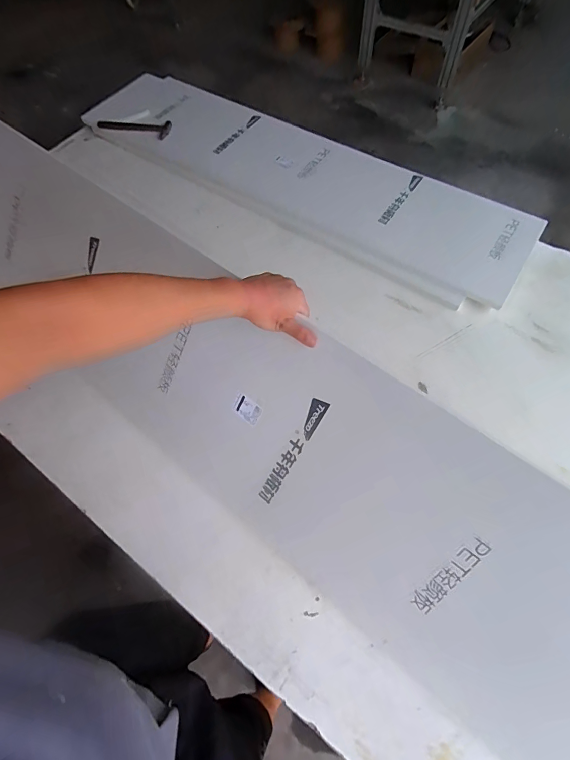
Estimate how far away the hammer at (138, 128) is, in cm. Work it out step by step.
Edge pixels: (96, 126), (172, 126)
Physical span across the view ≈ 23.9 cm
Span in the image = 172 - 96 = 76 px
Focal length ≈ 360 px
Distance from the camera = focal length * physical span / span in the image = 360 * 23.9 / 76 = 113.2 cm
